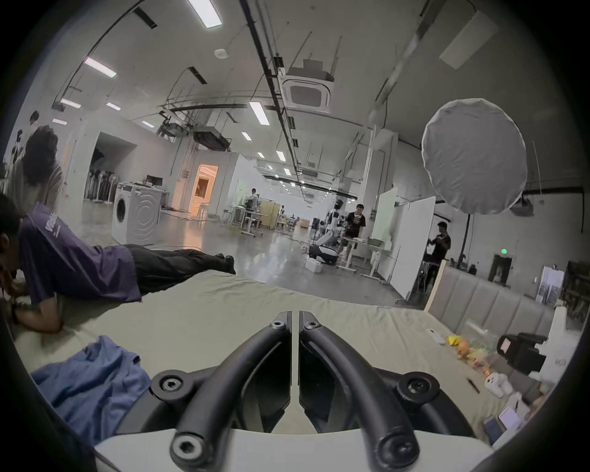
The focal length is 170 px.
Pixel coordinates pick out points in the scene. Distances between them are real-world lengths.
Next, the distance between point [171, 206] and point [337, 87]. Tell me briefly.
I'd say 7.31 m.
Next, the distance between point [262, 85] and point [423, 348]. Tell me briefly.
I'd say 5.83 m.
Next, the distance between point [195, 186] and point [259, 107]. Tell me briefly.
I'd say 4.64 m.
Of point [262, 85] and point [423, 348], is the latter farther from the camera?
No
Give the range difference of point [187, 181] relative to point [259, 107]. Tell me briefly.
2.90 m.
